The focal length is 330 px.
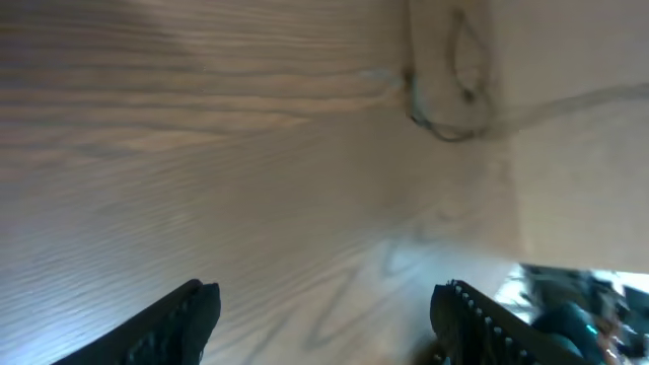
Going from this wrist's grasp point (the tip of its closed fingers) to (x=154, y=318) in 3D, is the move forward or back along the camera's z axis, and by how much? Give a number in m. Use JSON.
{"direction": "back", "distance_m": 0.025}

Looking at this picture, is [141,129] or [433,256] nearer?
[141,129]

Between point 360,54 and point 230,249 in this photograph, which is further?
point 360,54

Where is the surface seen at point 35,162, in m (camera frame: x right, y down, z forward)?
(-0.177, -0.012, 0.198)

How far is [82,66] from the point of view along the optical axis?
0.22 metres

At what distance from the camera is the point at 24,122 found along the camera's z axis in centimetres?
19.5

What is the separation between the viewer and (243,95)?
0.986 feet

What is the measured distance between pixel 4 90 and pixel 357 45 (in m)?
0.34

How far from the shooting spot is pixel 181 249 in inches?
10.07

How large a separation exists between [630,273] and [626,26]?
1.713 feet

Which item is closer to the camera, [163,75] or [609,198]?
[163,75]

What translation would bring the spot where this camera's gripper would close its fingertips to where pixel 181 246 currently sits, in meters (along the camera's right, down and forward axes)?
(-0.113, 0.016, 0.161)

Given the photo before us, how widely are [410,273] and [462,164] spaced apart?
256 mm

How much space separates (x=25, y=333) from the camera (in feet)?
0.63

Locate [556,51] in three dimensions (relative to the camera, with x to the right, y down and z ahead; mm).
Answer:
(494, -284, 702)

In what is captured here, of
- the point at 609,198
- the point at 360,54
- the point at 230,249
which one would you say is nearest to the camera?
the point at 230,249

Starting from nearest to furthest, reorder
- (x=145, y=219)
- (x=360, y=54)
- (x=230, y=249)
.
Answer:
1. (x=145, y=219)
2. (x=230, y=249)
3. (x=360, y=54)

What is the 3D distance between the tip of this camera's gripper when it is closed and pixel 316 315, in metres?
0.28

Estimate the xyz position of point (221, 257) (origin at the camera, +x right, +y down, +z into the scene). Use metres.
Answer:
(-0.089, 0.063, 0.279)

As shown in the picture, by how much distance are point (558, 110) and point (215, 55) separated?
762 millimetres

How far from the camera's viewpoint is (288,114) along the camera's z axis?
336mm

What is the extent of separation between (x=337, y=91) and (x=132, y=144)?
9.03 inches

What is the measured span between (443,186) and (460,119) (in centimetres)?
15.1

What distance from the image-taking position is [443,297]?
0.10 meters

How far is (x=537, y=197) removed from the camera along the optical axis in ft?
2.66

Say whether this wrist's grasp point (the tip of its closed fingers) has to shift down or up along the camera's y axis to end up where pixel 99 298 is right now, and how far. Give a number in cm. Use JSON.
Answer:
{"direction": "down", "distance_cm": 4.3}

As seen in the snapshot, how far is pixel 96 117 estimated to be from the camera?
0.22m
